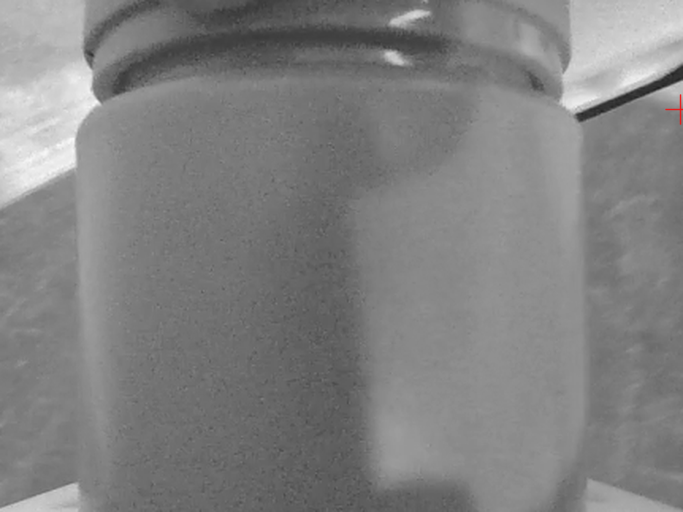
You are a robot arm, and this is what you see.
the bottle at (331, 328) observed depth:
4.9 cm
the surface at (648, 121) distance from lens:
54.5 cm
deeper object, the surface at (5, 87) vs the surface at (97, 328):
the surface at (5, 87)
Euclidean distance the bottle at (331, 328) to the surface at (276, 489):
1.4 cm
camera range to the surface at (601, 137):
52.8 cm
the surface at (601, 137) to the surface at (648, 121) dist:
5.4 cm
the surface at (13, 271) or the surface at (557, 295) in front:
the surface at (557, 295)
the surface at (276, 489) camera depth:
4.9 cm
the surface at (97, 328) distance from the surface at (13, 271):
42.7 cm
